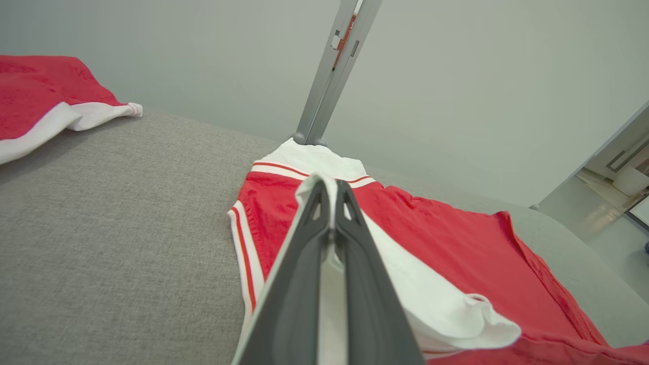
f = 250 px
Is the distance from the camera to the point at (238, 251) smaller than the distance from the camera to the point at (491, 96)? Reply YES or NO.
YES
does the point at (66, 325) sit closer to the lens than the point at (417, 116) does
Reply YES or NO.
YES
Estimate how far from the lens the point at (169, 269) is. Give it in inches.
Looks like 6.4 inches.
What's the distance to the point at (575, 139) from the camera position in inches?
It's about 31.5 inches away.
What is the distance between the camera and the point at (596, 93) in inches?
Close to 27.5 inches.
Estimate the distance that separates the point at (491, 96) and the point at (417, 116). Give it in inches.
Best guess: 8.3 inches.
